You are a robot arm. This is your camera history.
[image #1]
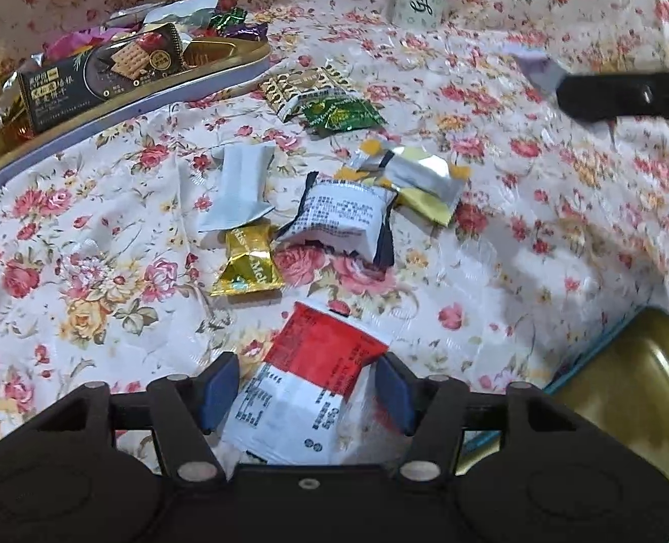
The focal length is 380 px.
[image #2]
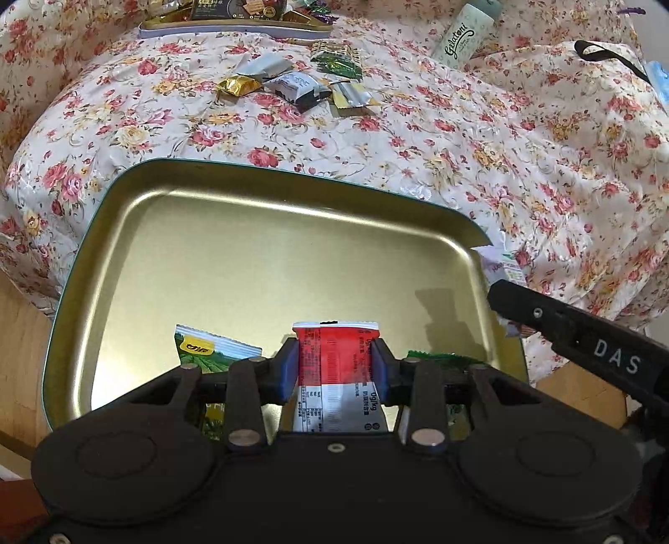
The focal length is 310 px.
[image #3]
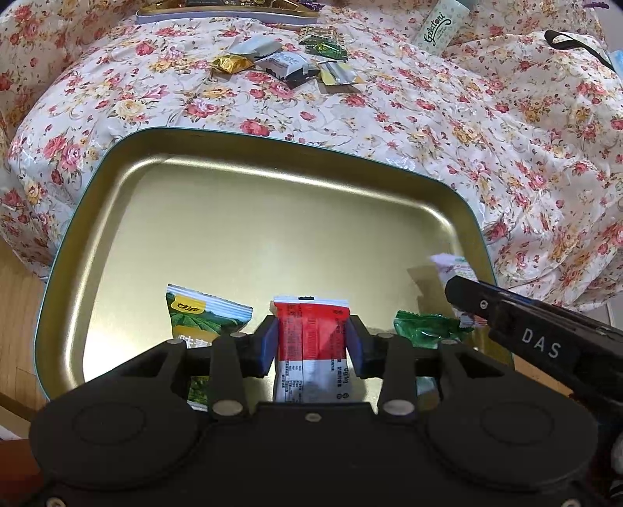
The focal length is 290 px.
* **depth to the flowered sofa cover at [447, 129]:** 0.314 m
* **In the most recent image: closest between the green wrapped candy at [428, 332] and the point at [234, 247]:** The green wrapped candy at [428, 332]
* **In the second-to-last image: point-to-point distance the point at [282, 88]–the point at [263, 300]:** 0.222 m
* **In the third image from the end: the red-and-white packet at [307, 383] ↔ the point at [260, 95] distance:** 0.240 m
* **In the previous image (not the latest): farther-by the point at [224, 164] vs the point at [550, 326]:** 0.095 m
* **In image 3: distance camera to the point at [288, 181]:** 0.234 m
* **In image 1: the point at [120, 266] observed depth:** 0.184 m
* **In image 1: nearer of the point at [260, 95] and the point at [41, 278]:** The point at [41, 278]
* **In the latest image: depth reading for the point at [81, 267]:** 0.152 m
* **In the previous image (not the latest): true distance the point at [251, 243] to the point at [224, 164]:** 0.063 m
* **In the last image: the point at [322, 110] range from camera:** 0.267 m
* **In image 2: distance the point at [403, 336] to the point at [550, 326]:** 0.118 m
